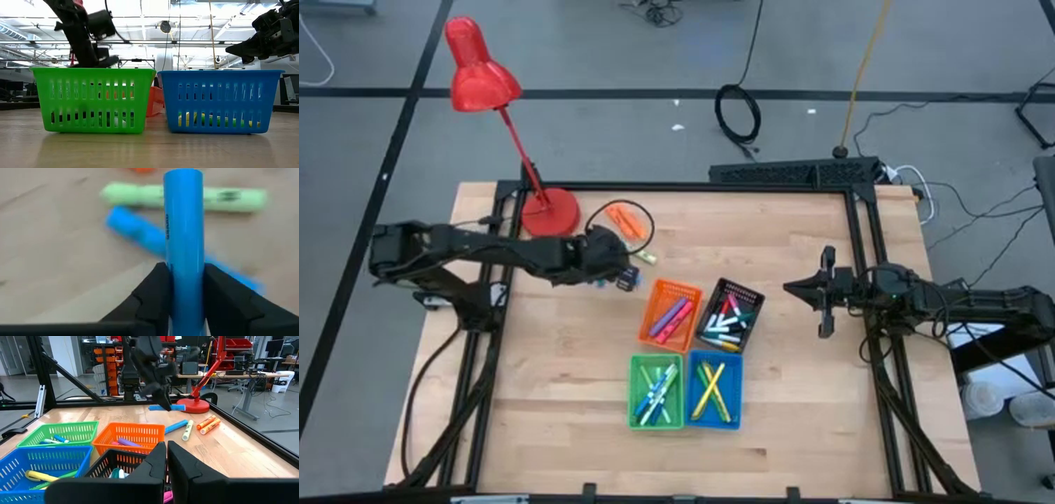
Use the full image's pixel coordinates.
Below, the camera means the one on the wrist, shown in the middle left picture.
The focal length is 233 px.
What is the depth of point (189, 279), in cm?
9.7
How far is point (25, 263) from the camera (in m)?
0.176
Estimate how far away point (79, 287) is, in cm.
17.3
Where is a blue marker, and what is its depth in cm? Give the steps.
Position in the image: (182, 229)
Edge pixels: (166, 263), (204, 262)
Span in pixels = sqrt((204 - 166)**2 + (263 - 262)**2) = 38 px
Physical span ~ 1.6 cm
Distance from the camera = focal length * physical span / span in pixels = 233 * 1.6 / 38 = 9.8 cm
